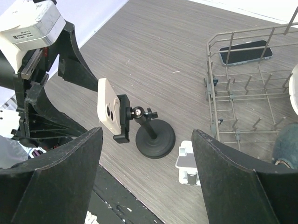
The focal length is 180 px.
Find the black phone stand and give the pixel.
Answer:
(156, 137)

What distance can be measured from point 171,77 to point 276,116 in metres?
0.313

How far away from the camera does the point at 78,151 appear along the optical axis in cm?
10.2

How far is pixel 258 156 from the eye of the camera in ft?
1.445

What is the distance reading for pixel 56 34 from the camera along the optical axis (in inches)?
6.73

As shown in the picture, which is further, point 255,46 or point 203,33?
point 203,33

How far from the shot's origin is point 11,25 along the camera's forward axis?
0.153 meters

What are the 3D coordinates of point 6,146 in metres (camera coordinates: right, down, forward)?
(-0.494, 0.118, 0.621)

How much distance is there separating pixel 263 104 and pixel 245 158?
0.489m

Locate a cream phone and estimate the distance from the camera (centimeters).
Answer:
[109, 112], 28.4 centimeters

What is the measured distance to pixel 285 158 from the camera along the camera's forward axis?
0.934 ft

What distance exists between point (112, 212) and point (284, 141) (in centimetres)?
40.7

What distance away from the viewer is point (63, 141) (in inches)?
22.29

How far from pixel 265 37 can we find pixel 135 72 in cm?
44.0

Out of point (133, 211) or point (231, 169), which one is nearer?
point (231, 169)

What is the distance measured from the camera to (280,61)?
53.6 centimetres

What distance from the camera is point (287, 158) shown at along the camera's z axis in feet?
0.915

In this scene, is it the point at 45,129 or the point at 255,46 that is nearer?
the point at 45,129

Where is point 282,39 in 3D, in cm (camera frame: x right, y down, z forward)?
(41.6, -22.7, 56.7)
